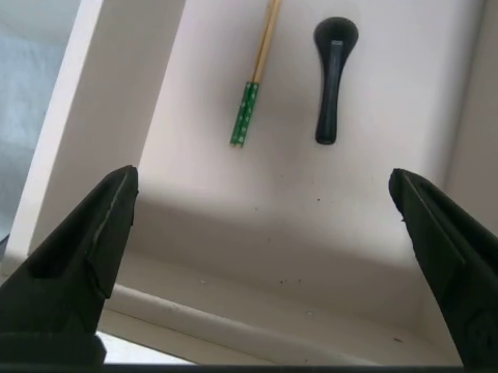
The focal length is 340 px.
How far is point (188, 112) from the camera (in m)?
0.396
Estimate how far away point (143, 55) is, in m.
0.342
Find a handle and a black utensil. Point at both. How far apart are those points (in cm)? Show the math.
Handle: at (327, 124), depth ≈ 37.0 cm
Black utensil: at (336, 32), depth ≈ 36.4 cm
Offset across the image ≈ 9.9 cm
Depth offset = 37.0 − 36.4 = 0.6 cm
Straight-line distance = √(offset across the image² + depth offset²) = √(9.9² + 0.6²) = 9.9 cm
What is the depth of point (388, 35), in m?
0.382
